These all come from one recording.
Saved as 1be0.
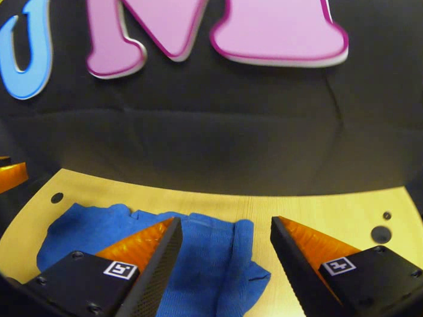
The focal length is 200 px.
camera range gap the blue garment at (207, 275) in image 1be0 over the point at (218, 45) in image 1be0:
9 cm
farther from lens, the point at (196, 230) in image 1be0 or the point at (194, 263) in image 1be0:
the point at (196, 230) in image 1be0
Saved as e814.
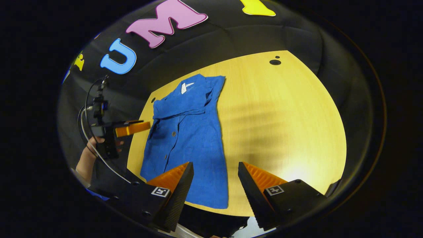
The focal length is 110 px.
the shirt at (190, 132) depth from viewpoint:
36 cm
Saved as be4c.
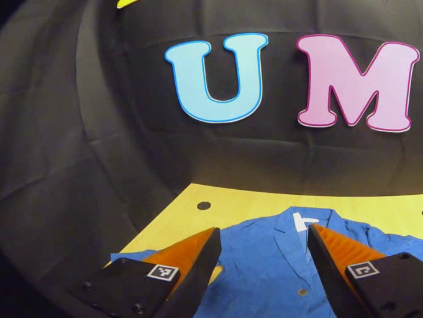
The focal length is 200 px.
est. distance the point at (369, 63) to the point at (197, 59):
48 cm
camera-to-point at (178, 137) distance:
74 cm
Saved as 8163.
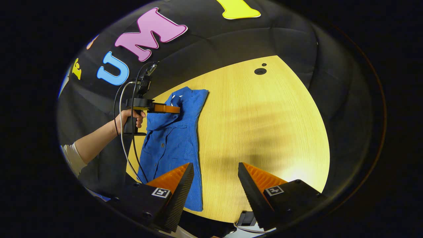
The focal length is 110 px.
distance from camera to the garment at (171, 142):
41 cm
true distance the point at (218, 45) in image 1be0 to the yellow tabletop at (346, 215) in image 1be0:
40 cm
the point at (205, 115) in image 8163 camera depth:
40 cm
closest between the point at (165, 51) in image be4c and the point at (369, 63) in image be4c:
the point at (369, 63) in image be4c
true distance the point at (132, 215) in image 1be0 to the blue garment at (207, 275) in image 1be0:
22 cm
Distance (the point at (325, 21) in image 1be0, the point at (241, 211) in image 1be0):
38 cm
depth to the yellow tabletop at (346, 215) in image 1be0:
31 cm
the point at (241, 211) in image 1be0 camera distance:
37 cm
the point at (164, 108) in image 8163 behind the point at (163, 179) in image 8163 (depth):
27 cm
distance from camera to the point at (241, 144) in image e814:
26 cm
